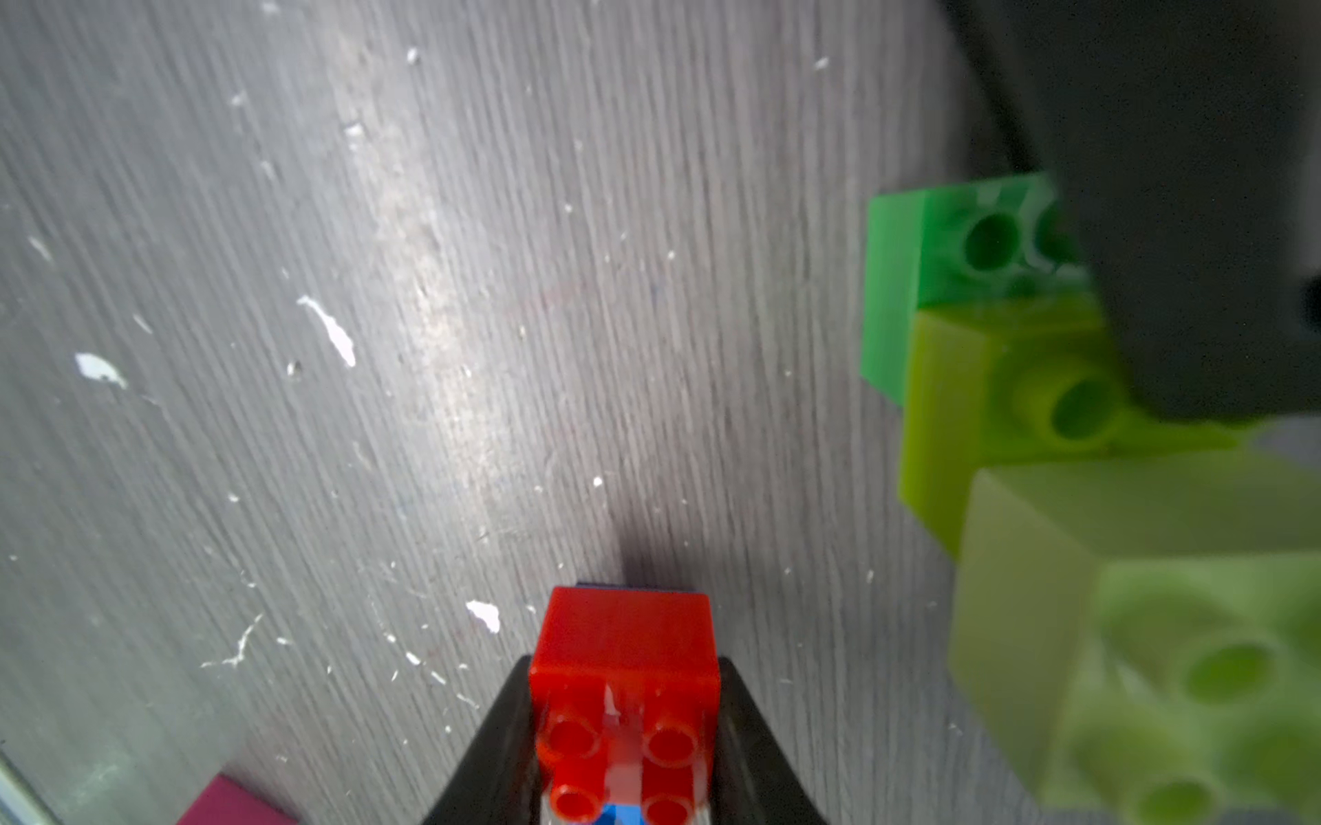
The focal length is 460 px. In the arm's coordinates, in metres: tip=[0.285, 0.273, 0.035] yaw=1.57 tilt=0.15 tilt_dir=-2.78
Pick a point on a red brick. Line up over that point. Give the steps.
Red brick: at (630, 621)
Spot straight below the gripper: (644, 679)
Error right in the image ≈ -0.002 m
Error up in the image ≈ 0.016 m
Image right, in the arm's axes = (cos(yaw), sin(yaw)) = (cos(1.57), sin(1.57)) = (0.001, 1.000)
Image up, in the arm's axes = (-sin(yaw), cos(yaw)) = (-1.000, 0.001)
Move = error right * image right + error up * image up = -0.002 * (0.001, 1.000) + 0.016 * (-1.000, 0.001) = (-0.016, -0.002) m
Goal = tip + move = (0.285, 0.273) + (-0.016, -0.002) = (0.269, 0.271) m
Length of the move = sqrt((-0.016)^2 + (-0.002)^2) = 0.016 m
Lined up to begin with (within 0.02 m)? 0.016 < 0.02, so yes
